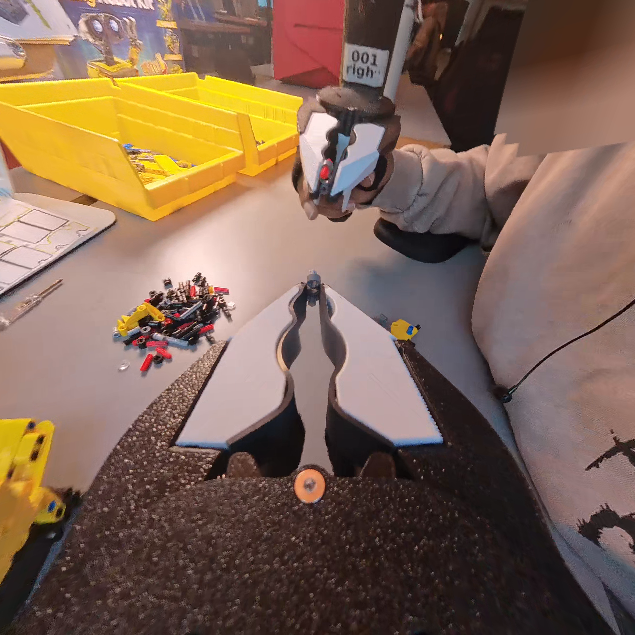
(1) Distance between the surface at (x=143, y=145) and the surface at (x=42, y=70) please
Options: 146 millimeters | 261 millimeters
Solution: 261 millimeters
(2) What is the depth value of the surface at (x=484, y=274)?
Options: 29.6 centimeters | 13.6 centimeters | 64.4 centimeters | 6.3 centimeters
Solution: 29.6 centimeters
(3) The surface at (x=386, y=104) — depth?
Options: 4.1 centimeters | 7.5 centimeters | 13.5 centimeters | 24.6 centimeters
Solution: 24.6 centimeters
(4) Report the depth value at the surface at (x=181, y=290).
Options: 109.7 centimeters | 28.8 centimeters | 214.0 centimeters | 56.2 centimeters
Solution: 28.8 centimeters
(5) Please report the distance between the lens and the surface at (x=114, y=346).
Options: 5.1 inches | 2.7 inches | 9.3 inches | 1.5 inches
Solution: 9.3 inches
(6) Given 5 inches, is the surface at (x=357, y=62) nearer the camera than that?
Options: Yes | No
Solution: No
